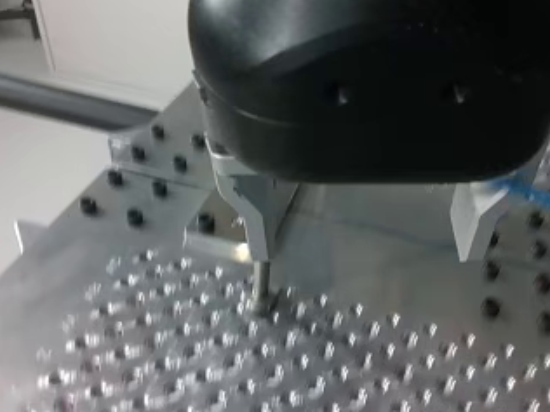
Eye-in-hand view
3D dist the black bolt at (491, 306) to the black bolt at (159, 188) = 21 cm
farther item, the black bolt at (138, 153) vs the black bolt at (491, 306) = the black bolt at (138, 153)
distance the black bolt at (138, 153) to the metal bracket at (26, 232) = 9 cm
